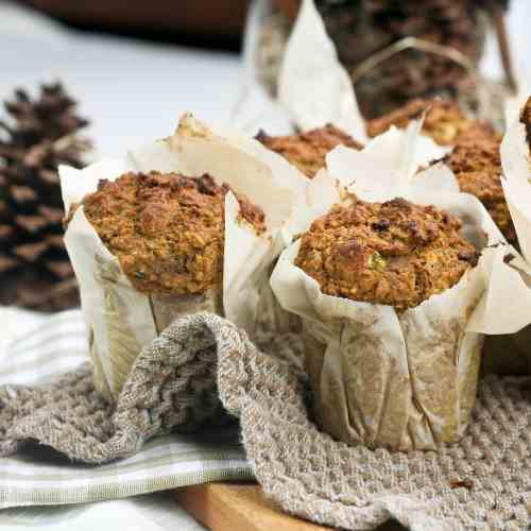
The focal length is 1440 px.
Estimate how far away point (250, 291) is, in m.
0.565
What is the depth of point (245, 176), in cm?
58.8
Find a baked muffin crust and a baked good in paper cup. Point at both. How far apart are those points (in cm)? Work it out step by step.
Baked muffin crust: at (166, 229), depth ≈ 54.6 cm
Baked good in paper cup: at (173, 239), depth ≈ 54.4 cm
Offset in the image plane ≈ 0.5 cm
Depth offset = 54.6 - 54.4 = 0.2 cm
Straight-line distance = sqrt(offset in the image plane^2 + depth offset^2) = sqrt(0.5^2 + 0.2^2) = 0.5 cm
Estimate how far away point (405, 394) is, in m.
0.536
